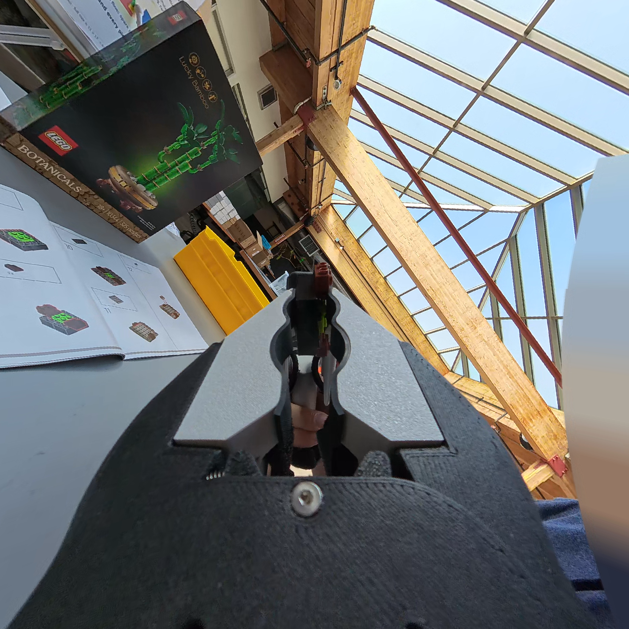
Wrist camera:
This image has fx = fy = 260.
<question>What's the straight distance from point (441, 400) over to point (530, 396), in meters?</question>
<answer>about 5.940 m</answer>
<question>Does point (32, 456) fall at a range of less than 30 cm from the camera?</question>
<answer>yes</answer>
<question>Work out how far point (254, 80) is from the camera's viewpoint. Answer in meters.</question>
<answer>about 4.863 m</answer>
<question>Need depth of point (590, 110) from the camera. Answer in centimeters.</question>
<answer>about 360.5 cm</answer>
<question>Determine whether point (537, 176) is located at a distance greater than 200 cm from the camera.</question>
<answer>yes</answer>
